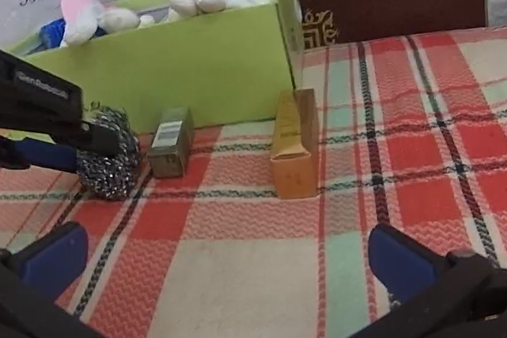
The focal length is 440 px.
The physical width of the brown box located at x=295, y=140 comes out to 26 mm.
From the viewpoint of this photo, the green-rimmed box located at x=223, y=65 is 312 mm away.
